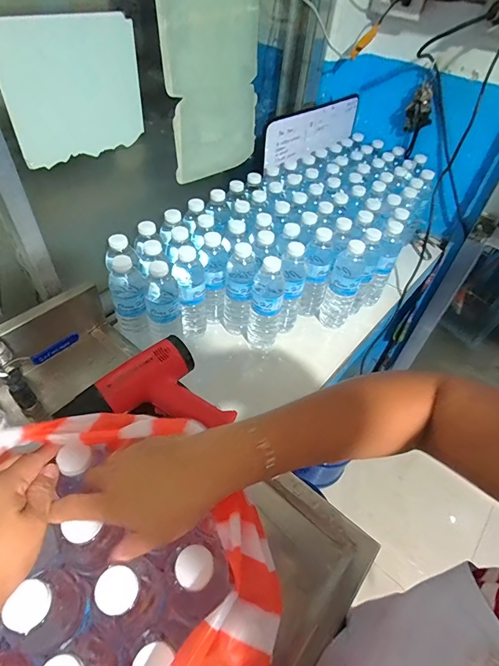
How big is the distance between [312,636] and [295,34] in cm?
114.1

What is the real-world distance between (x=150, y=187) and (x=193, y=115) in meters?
0.27

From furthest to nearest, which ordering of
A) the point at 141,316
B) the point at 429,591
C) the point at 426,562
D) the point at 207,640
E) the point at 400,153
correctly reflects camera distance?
the point at 426,562
the point at 400,153
the point at 141,316
the point at 429,591
the point at 207,640

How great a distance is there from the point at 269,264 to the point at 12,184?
390 mm

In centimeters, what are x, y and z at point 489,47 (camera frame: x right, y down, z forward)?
(49.1, -58.4, 75.1)

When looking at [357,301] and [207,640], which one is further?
[357,301]

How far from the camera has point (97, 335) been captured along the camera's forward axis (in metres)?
0.70

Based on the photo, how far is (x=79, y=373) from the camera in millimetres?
654

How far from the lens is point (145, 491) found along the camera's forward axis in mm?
286

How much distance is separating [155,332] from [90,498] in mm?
417

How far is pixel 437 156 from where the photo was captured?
0.97 metres

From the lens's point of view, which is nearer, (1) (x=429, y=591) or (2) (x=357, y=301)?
(1) (x=429, y=591)

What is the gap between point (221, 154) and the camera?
0.79 m

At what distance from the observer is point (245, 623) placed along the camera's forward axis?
27.2 centimetres

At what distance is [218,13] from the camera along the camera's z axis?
2.013 feet

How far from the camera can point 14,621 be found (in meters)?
0.27

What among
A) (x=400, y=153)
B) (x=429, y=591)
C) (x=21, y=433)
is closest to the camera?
(x=429, y=591)

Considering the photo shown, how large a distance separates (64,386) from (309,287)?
0.51 metres

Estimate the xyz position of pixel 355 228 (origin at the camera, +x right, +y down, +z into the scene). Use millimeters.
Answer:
(233, -227, 803)

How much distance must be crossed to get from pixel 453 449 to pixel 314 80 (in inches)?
36.01

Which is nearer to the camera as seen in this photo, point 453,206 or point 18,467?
point 18,467

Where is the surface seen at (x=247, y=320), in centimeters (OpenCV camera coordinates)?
(-0.5, -2.6, 75.5)

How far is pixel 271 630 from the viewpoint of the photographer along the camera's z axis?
0.27 m
